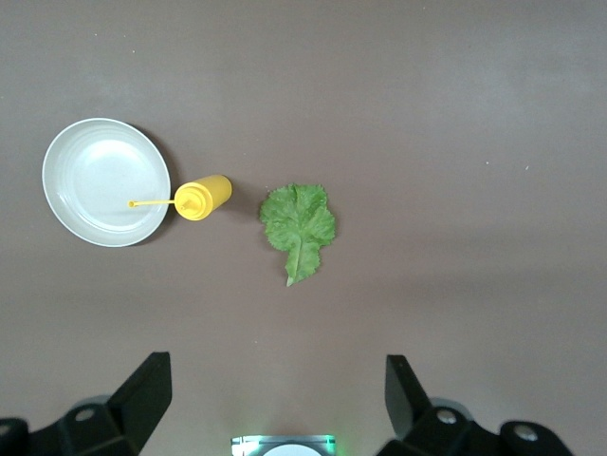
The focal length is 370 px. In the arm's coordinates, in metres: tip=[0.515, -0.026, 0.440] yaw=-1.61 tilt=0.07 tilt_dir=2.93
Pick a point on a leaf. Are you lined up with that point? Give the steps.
Leaf: pixel (298, 220)
Where the gripper would land: (299, 217)
Gap right in the image ≈ -0.002 m
Gap up in the image ≈ -0.006 m
Image right, in the arm's axes = (cos(yaw), sin(yaw)) = (cos(-1.61), sin(-1.61)) = (-0.039, -0.999)
Image up, in the arm's axes = (-sin(yaw), cos(yaw)) = (0.999, -0.039)
Move = gap right × image right + gap up × image up = -0.002 × (-0.039, -0.999) + (-0.006) × (0.999, -0.039) = (-0.006, 0.002) m
New position = tip + move = (0.515, -0.026) + (-0.006, 0.002) = (0.509, -0.024) m
Length of the move = √((-0.006)² + 0.002²) = 0.006 m
Lined up (within 0.02 m)? 0.006 < 0.02, so yes
